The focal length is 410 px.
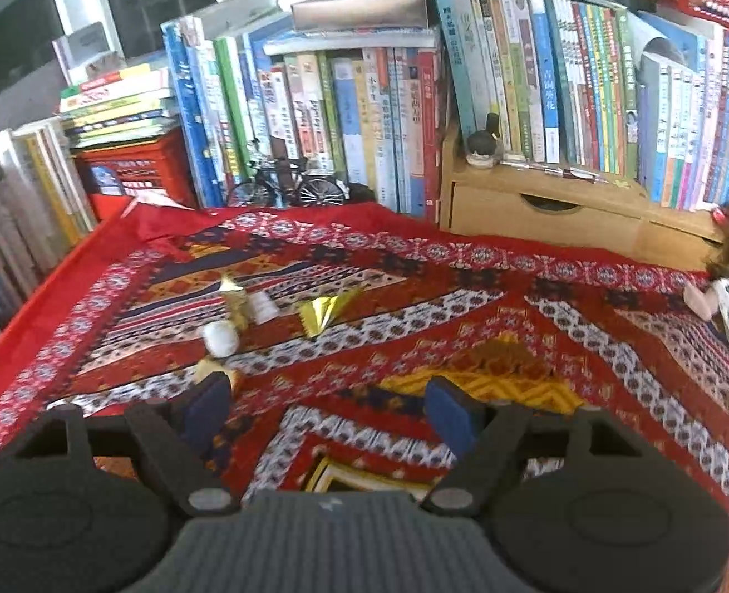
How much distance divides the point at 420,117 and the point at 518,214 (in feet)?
0.528

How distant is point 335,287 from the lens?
463 mm

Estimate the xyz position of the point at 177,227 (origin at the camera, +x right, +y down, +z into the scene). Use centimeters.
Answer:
(-26.1, -9.6, 53.4)

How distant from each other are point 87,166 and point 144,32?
1.329 feet

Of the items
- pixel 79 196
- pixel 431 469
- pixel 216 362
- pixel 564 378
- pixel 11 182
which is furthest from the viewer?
pixel 79 196

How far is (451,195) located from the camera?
479 mm

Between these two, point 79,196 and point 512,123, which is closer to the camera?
point 512,123

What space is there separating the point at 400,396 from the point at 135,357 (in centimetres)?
28.6

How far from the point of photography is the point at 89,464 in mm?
57

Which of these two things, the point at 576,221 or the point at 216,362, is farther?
the point at 576,221

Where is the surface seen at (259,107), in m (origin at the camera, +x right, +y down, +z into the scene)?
(-0.132, -0.244, 0.483)

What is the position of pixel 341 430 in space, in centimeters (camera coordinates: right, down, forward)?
(-1.8, 11.5, 34.3)

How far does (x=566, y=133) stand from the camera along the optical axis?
1.416 feet

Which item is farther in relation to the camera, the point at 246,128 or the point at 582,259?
the point at 246,128

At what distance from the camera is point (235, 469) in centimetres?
31.8

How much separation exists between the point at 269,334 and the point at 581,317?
0.334 m

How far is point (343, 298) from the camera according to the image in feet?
1.437

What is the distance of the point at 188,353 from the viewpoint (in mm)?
402

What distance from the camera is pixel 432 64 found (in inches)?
14.78

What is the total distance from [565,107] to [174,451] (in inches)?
19.87

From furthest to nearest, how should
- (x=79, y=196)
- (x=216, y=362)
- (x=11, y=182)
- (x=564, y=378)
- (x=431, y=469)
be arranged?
1. (x=79, y=196)
2. (x=11, y=182)
3. (x=216, y=362)
4. (x=564, y=378)
5. (x=431, y=469)

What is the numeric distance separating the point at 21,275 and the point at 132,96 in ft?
1.041

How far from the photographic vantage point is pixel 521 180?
0.443m
